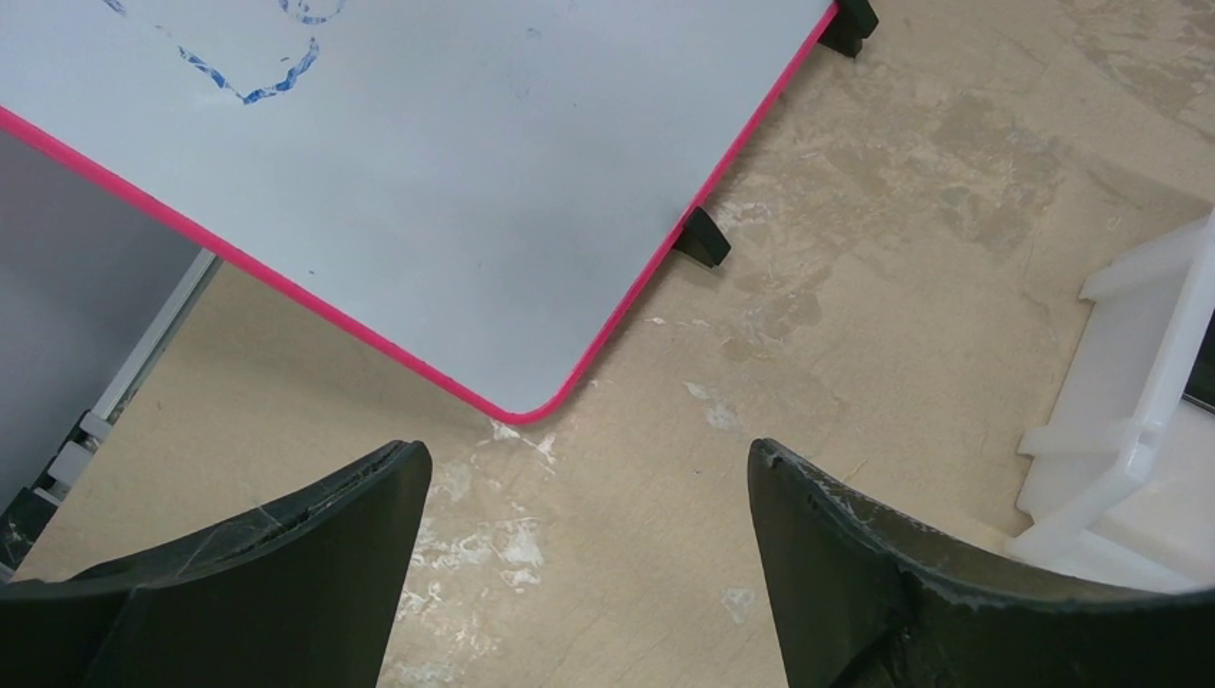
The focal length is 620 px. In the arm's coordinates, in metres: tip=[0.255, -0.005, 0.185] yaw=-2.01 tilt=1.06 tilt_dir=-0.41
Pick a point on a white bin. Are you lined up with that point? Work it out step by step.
White bin: pixel (1115, 500)
Where the gripper would land if lowered vertically: (614, 475)
Gap right in the image ~ 0.199 m
Gap up in the image ~ -0.012 m
Image right, in the arm's axes = (cos(yaw), sin(yaw)) = (cos(-2.01), sin(-2.01)) = (-0.425, -0.905)
Image up, in the arm's axes = (-sin(yaw), cos(yaw)) = (0.905, -0.425)
Move = gap right * image right + gap up * image up = 0.199 * (-0.425, -0.905) + (-0.012) * (0.905, -0.425) = (-0.095, -0.175) m
Target = tip + move = (0.255, -0.005) + (-0.095, -0.175) = (0.160, -0.180) m
Distance to move = sqrt((-0.095)**2 + (-0.175)**2) = 0.199 m
Lined up (within 0.02 m)? 0.199 >= 0.02, so no
